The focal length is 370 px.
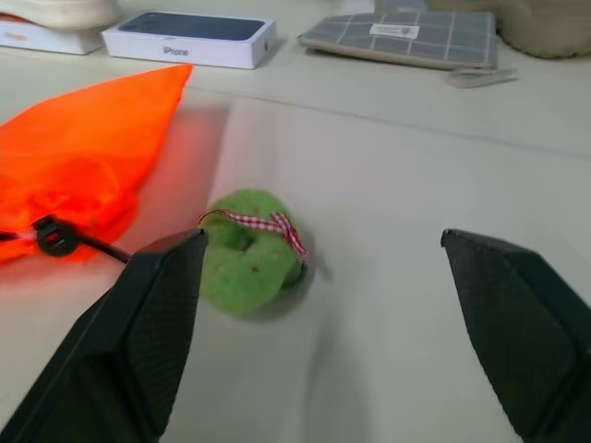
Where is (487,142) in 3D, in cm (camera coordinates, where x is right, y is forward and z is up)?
(14.4, 27.2, 5.8)

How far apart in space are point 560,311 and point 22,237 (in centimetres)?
20.0

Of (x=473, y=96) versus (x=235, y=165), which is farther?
(x=473, y=96)

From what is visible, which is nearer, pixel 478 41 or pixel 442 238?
pixel 442 238

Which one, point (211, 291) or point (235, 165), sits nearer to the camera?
point (211, 291)

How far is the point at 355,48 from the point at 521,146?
0.681ft

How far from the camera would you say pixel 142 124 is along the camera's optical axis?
232 millimetres

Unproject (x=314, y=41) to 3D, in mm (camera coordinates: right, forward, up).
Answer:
(23, 406, 199)

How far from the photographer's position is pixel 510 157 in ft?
0.844

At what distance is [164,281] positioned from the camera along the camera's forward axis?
0.070 meters

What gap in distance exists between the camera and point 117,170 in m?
0.196

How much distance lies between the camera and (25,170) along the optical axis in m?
0.187

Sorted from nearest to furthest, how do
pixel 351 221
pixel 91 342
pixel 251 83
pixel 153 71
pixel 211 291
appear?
pixel 91 342, pixel 211 291, pixel 351 221, pixel 153 71, pixel 251 83

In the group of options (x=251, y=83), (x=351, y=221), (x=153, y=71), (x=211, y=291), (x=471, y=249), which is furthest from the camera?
(x=251, y=83)

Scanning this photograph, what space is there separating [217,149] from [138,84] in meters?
0.074

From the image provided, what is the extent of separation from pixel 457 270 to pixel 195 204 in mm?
160

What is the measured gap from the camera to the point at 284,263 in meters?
0.161

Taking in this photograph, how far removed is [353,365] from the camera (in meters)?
0.145

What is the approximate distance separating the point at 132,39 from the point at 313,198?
1.026 feet

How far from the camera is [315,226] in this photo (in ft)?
0.668

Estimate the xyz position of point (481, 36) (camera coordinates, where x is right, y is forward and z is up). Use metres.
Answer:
(0.200, 0.388, 0.196)

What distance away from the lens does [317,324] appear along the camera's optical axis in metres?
0.160

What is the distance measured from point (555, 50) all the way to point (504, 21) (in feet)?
0.218
